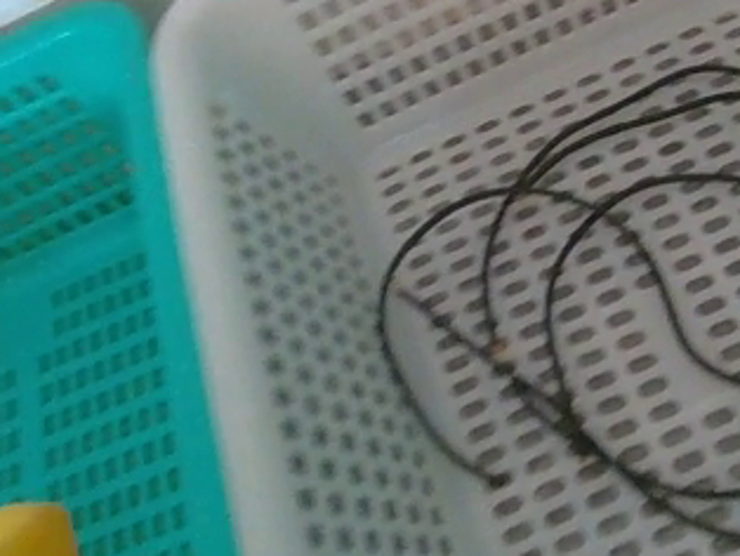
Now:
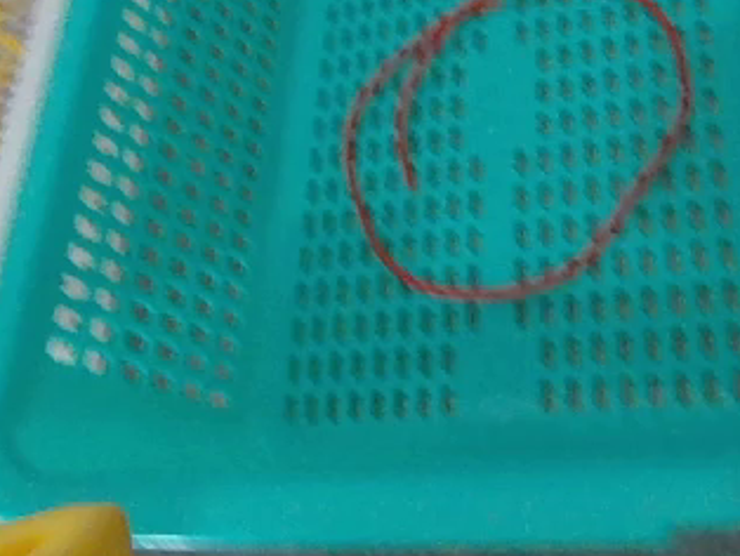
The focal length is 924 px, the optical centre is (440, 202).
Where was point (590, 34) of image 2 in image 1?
[114, 483]
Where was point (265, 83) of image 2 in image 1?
out of view
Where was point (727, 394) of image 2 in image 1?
out of view
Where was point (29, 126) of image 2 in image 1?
out of view
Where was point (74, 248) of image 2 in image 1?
out of view
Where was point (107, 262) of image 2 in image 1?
out of view
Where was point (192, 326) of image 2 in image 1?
out of view
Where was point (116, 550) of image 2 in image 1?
on the gripper
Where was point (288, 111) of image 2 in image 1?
out of view
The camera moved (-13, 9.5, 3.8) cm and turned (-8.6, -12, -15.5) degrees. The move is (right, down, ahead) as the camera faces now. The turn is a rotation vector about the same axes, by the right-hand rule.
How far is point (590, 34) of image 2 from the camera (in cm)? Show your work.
Same point in image 1: (114, 483)
Lens distortion: small
Corrected for the turn = (114, 483) rotated by (8.6, 12, 15.5) degrees = (284, 264)
Parallax in x = 284 - 590 = -306 px
Pixels from centre = 284 - 440 = -156 px
Depth = (focal length * move right - pixels from centre * move ahead) / parallax = (924 * (-13) - (-156) * 3.8) / (-306) = (-12012 - (-592.8)) / (-306) = -11419.2 / (-306) = 37.3 cm
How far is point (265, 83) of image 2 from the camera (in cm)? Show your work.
Same point in image 1: out of view, so can't triangulate
Depth by eye ≈ 40.0 cm
